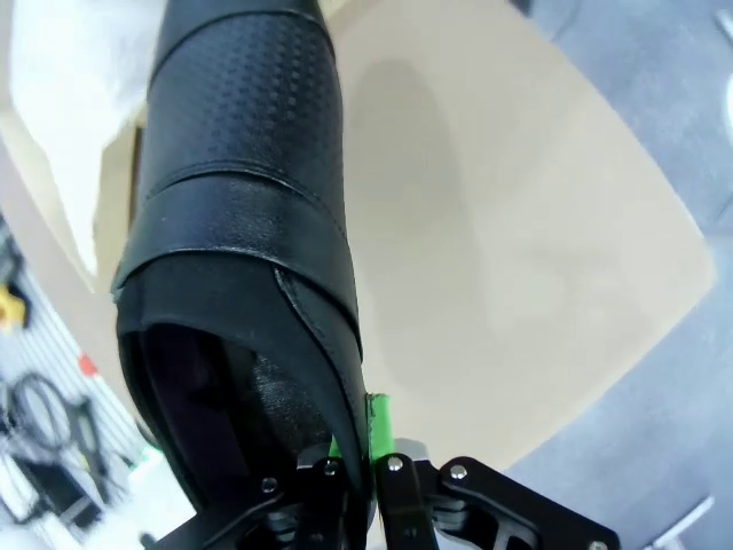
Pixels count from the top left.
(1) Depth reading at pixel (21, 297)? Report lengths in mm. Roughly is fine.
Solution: About 647 mm
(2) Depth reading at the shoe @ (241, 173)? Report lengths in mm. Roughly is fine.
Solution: About 94 mm
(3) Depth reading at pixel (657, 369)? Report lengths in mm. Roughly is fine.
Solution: About 1133 mm
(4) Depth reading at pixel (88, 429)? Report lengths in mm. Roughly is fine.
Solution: About 646 mm
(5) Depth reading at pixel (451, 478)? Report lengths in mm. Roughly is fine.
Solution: About 96 mm
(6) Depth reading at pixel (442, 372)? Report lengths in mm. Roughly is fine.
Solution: About 357 mm
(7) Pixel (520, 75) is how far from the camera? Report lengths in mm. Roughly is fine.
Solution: About 296 mm
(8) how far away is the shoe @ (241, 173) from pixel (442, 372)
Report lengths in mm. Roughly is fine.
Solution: About 299 mm
